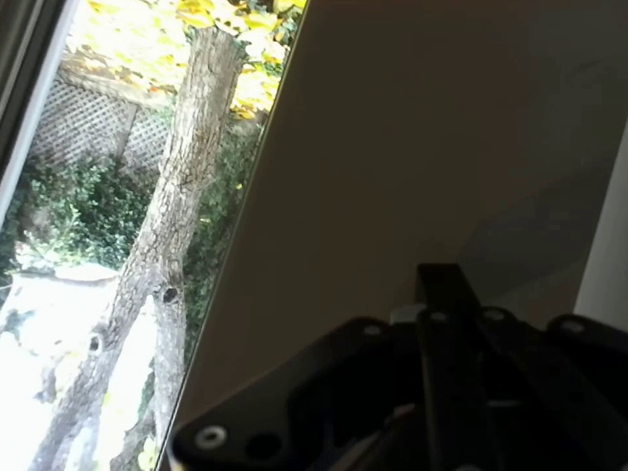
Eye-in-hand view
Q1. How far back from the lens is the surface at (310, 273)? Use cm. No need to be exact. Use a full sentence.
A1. Measured from the camera, the surface at (310, 273) is 18 centimeters away.

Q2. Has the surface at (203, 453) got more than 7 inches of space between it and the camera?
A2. no

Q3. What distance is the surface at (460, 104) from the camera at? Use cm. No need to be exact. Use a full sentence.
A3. The surface at (460, 104) has a depth from the camera of 17 centimeters.

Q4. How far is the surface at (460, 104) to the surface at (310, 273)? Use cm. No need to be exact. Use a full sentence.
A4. A string stretched from the surface at (460, 104) to the surface at (310, 273) would measure 8 centimeters.

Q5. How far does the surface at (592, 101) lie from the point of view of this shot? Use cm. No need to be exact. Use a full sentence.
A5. The surface at (592, 101) appears at a camera distance of 17 centimeters.

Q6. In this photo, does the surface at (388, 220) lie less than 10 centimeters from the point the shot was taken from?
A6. no

